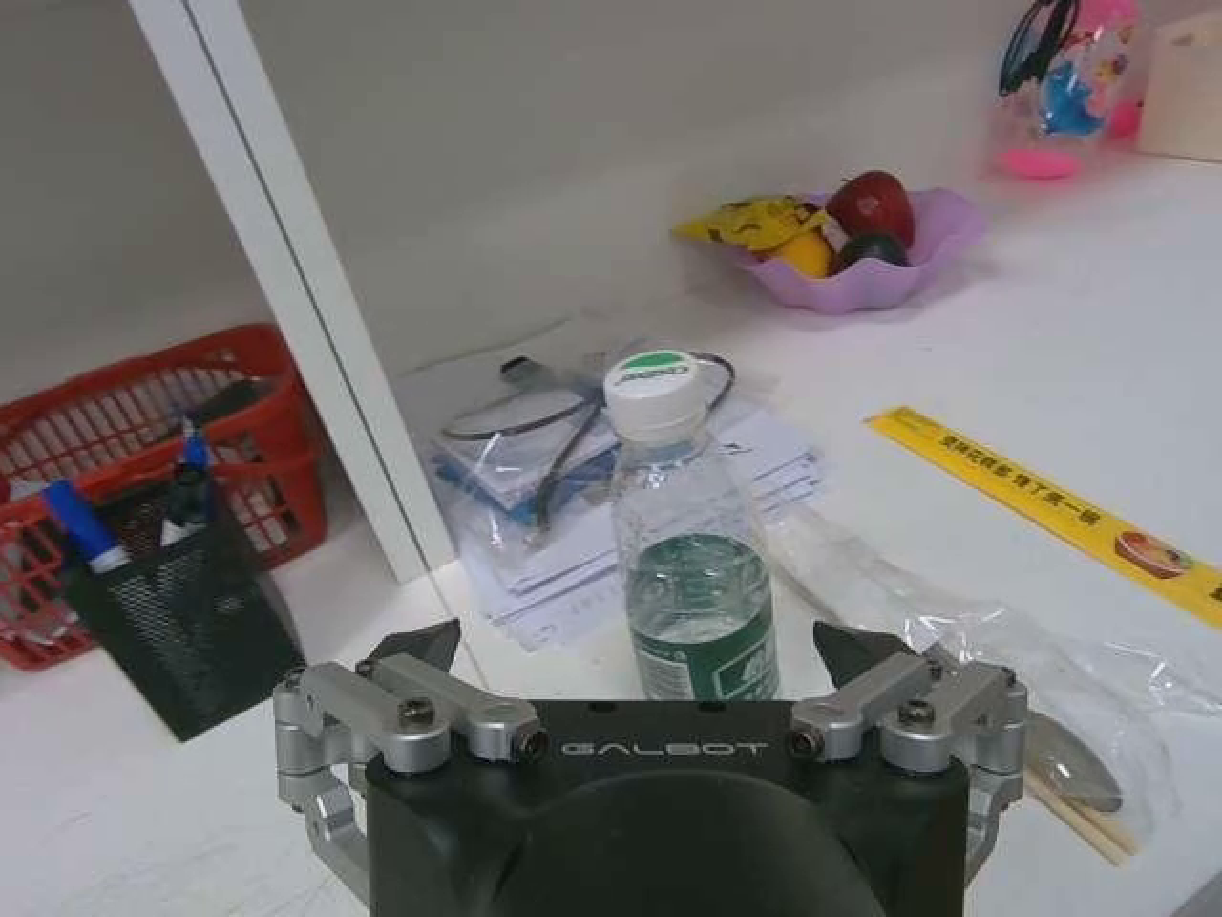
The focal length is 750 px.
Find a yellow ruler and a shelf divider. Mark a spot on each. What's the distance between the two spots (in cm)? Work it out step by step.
Yellow ruler: pixel (1051, 507), depth ≈ 40.4 cm
Shelf divider: pixel (287, 287), depth ≈ 35.3 cm
Gap in the image plane ≈ 40.9 cm
Depth gap = 40.4 - 35.3 = 5.1 cm
Distance = √(gap in the image plane² + depth gap²) = √(40.9² + 5.1²) = 41.2 cm
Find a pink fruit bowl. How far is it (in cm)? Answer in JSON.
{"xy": [869, 241], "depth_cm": 61.6}
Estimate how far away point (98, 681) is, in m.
0.436
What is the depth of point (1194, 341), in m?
0.510
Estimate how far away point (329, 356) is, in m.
0.376
